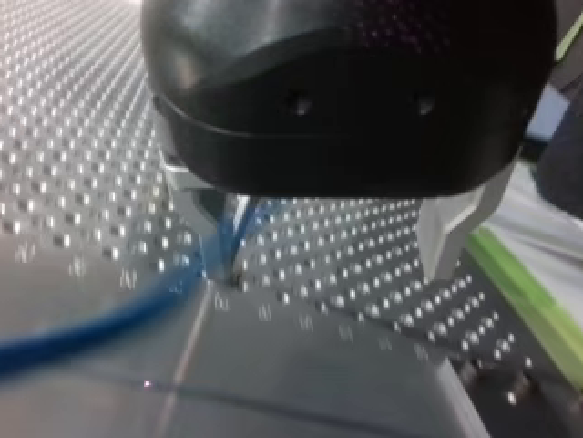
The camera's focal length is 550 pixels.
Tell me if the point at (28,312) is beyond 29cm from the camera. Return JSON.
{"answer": false}
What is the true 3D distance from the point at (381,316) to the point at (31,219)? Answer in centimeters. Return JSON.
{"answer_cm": 17.0}
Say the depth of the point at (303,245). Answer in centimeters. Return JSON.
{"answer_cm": 32.0}
